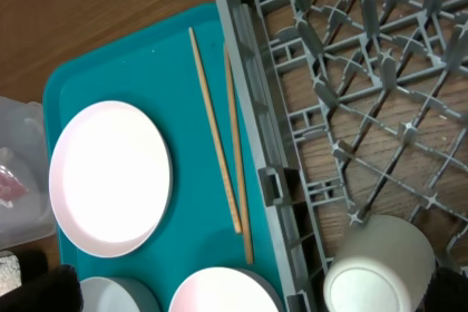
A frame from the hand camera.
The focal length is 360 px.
Q1. quick one: wrist camera frame, up or down for the fingers to point at the pink bowl at (224, 310)
Answer in a sentence.
A1. To point straight at the pink bowl at (224, 310), the robot's hand shifts in its camera picture down.

Q2. Up or down in my own frame, to aim at the chopstick at (194, 44)? Answer in a sentence.
A2. To aim directly at the chopstick at (194, 44), the end effector must shift, in its own camera frame, up.

Q3. Project the fingertip-to-pink bowl at (224, 310) vector onto the approach axis: how long is it? Answer in a sentence.
A3. Projected onto the approach axis, the distance from the fingertips to the pink bowl at (224, 310) comes to 0.196 m.

Q4. Relative to the hand, does the chopstick at (194, 44) fall on the left or right? Answer in a sentence.
A4. Measured against the claw, the chopstick at (194, 44) lies left.

Q5. fingertips to the small white cup at (382, 267), forward component along the approach axis only? Answer in a sentence.
A5. Moving straight along its axis, the tool tip reaches the level of the small white cup at (382, 267) after 0.105 m.

Q6. How much farther forward along the approach axis is the chopstick at (194, 44) than the fingertips? Answer in a sentence.
A6. The approach depth from the fingertips to the chopstick at (194, 44) is about 0.360 m.

